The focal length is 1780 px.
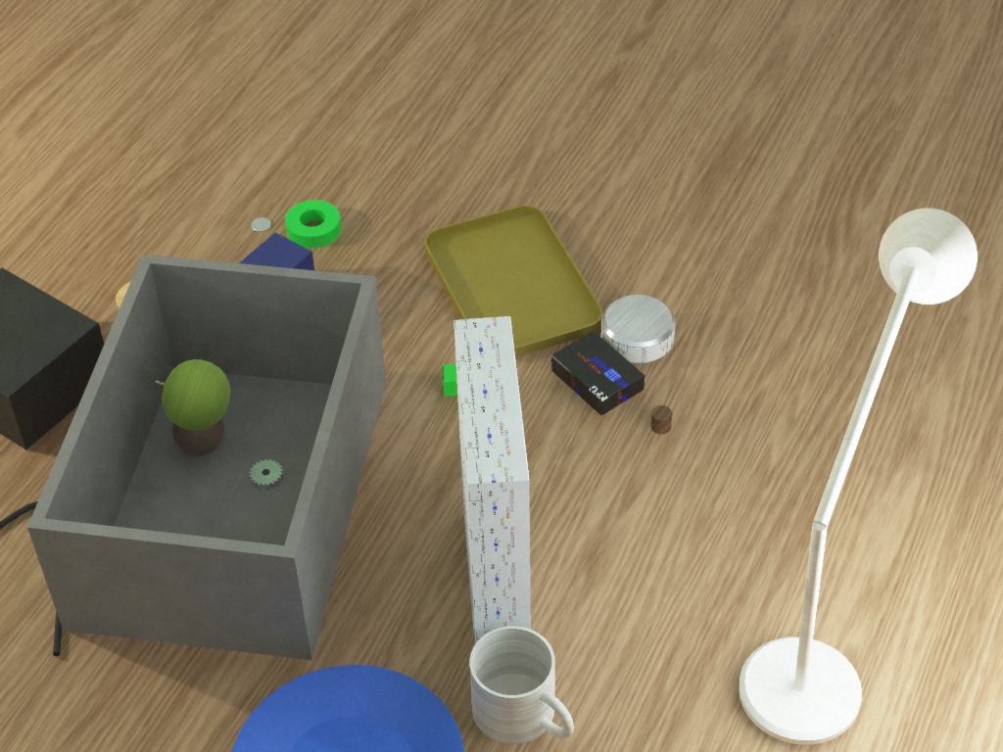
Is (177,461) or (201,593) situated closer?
(201,593)

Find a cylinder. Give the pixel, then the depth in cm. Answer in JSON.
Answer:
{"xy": [661, 419], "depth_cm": 195.9}

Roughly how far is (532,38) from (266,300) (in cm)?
71.9

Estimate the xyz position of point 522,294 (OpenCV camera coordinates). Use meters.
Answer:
(0.025, -0.098, 2.125)

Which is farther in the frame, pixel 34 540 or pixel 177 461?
pixel 177 461

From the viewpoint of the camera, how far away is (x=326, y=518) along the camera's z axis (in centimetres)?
178.2

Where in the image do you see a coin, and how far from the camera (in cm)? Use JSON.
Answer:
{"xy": [261, 224], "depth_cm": 221.8}

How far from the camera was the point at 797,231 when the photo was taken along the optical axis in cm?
219.5

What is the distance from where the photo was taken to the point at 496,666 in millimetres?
1745

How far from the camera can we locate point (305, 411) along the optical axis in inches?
78.86

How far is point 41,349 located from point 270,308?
10.10 inches

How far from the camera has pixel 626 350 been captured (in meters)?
2.031

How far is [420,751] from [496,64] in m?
1.078

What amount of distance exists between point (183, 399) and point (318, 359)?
196mm

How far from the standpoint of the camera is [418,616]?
71.43 inches

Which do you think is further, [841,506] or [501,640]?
[841,506]

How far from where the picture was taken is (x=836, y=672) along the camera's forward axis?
1.739 metres

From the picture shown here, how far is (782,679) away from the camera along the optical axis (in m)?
1.735

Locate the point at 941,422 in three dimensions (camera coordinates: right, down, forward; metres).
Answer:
(0.490, 0.052, 1.979)
